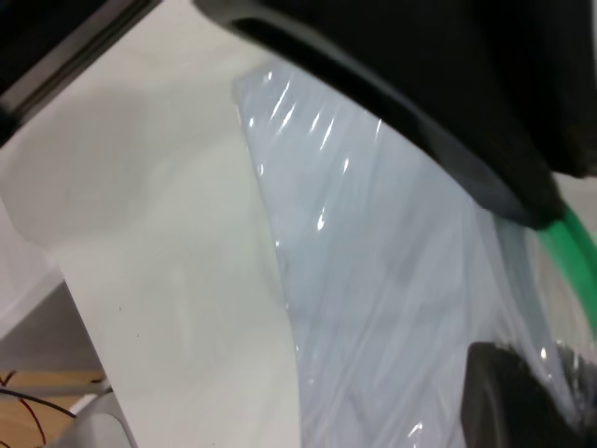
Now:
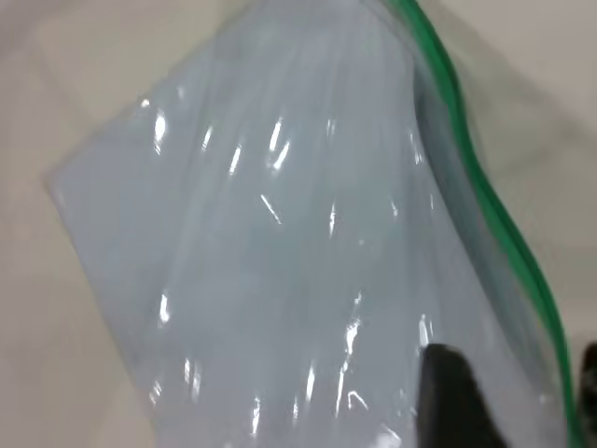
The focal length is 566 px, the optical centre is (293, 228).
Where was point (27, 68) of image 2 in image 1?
[146, 40]
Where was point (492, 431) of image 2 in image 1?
on the gripper
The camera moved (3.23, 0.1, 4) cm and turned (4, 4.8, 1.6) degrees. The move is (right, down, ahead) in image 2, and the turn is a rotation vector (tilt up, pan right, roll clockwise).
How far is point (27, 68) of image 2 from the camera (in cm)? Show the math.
In image 1: (146, 40)
Lens distortion: small
Corrected for the turn = (146, 40) rotated by (-4, -4.8, -1.6) degrees = (93, 84)
Shift in x = 93 - 27 = 66 px
Pixels from centre = 93 - 293 = -200 px
Depth = (focal length × move right - pixels from centre × move ahead) / shift = (566 × 3.23 - (-200) × 4) / 66 = (1828.18 - (-800)) / 66 = 2628.18 / 66 = 39.8 cm
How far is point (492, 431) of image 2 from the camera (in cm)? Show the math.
In image 1: it moves with the camera, so can't triangulate
Depth by eye ≈ 8.8 cm
